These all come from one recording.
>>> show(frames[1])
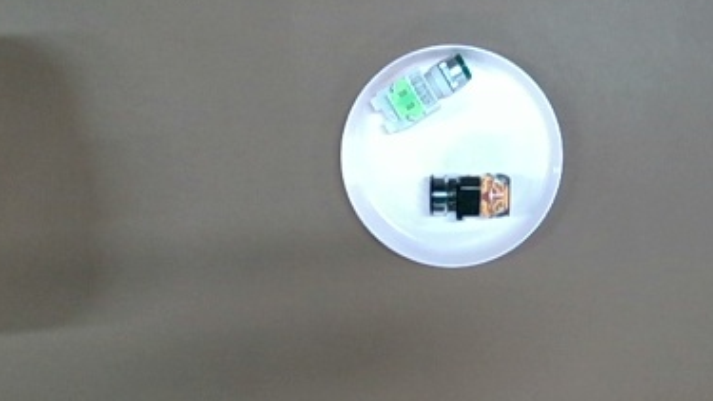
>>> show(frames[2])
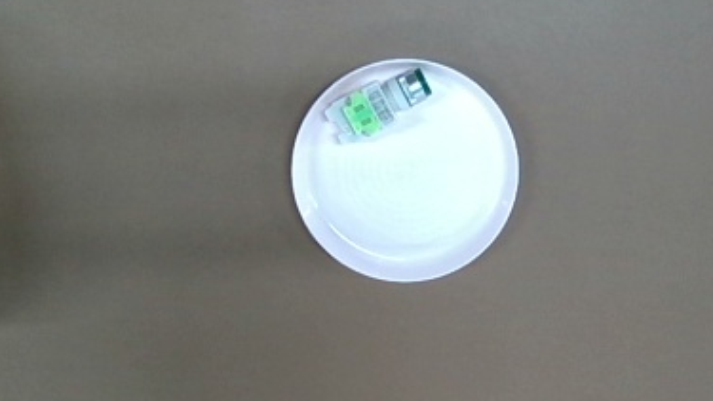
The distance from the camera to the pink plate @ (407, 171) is 0.617 m.
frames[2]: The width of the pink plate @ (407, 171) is 0.186 m.
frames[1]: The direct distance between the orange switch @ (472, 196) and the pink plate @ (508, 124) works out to 0.068 m.
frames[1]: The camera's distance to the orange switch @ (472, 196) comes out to 0.628 m.
